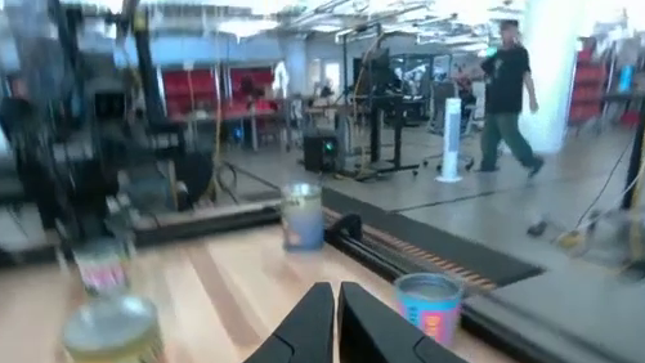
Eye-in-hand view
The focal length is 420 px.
- Does the blue can at pixel (304, 220) have a width larger than 1 in? Return a boolean.
= True
- The blue can at pixel (304, 220), length end to end, in inches? Digits only.
= 4.1
